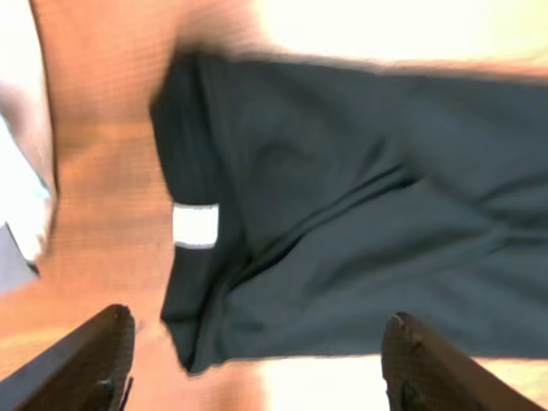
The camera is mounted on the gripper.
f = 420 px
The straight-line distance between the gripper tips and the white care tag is 21.6cm.
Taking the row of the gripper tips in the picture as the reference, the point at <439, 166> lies above it.
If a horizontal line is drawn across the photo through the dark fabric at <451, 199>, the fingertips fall below it.
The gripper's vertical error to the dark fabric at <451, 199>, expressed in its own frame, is 7.8cm down.
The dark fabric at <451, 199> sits 25.8cm from the gripper's fingertips.
